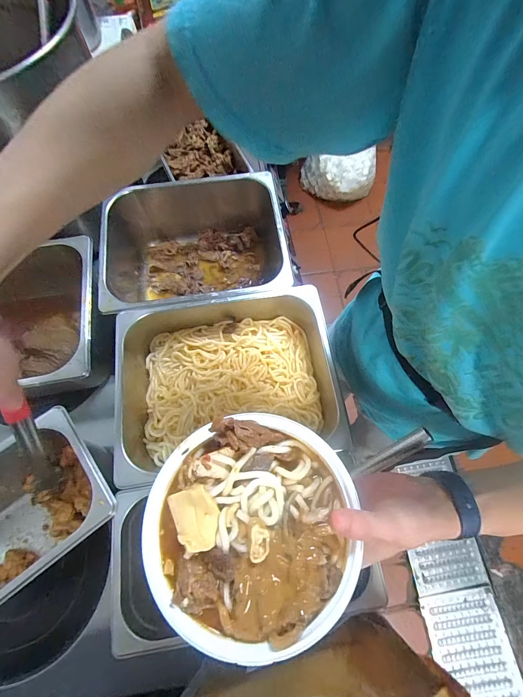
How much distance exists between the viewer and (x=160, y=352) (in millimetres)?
550

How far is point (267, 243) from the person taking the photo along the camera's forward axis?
70.1 cm

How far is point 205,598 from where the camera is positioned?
0.24m

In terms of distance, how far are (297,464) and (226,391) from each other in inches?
10.19

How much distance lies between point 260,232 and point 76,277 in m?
0.40

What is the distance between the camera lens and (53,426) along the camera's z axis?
44.0cm

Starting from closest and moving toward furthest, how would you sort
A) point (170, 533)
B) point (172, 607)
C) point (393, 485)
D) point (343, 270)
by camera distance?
point (172, 607) → point (170, 533) → point (393, 485) → point (343, 270)

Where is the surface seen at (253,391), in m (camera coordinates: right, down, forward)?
(-0.014, 0.070, 0.516)

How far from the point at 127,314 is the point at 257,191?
36.0 centimetres

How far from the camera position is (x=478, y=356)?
0.28 metres

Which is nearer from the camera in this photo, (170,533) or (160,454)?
(170,533)

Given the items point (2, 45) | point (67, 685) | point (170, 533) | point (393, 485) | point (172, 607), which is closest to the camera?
point (172, 607)

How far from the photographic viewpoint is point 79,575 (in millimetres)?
515

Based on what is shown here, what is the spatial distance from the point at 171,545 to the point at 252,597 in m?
0.07

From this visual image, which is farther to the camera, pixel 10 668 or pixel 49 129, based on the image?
pixel 10 668

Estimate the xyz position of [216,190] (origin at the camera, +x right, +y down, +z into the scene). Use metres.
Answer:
(-0.089, -0.313, 0.627)

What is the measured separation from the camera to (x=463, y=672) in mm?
1163

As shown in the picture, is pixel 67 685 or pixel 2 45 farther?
pixel 2 45

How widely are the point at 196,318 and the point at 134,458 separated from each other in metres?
0.24

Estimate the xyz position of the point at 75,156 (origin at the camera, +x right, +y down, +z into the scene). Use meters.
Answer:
(-0.144, -0.148, 0.244)

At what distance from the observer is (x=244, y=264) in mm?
695

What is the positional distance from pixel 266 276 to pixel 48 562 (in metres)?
0.58

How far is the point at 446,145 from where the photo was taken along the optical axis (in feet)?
0.72
